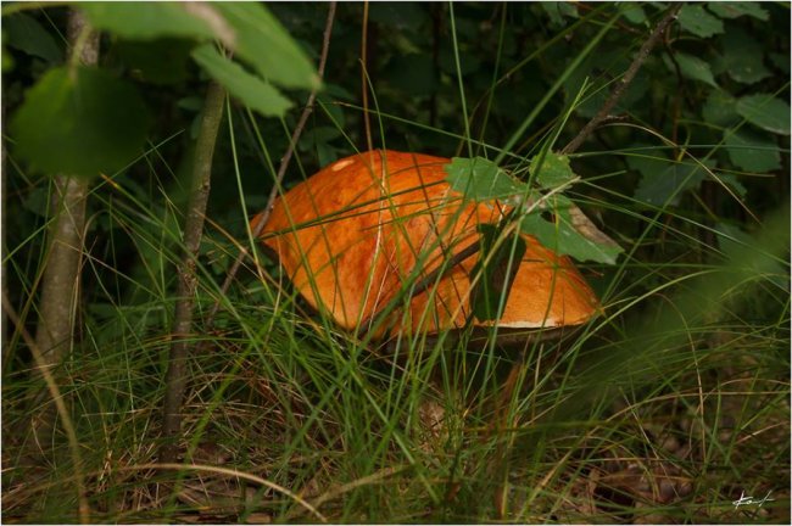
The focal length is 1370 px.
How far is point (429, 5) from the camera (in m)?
1.07
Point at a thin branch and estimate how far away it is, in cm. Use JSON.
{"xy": [189, 272], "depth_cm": 71.7}
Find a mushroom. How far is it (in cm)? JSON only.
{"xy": [416, 259], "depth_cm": 74.1}
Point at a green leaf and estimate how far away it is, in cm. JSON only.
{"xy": [79, 123], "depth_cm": 50.0}
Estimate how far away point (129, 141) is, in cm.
50.6
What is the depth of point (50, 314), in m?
0.82
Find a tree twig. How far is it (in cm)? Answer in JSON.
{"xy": [63, 247], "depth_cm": 81.2}
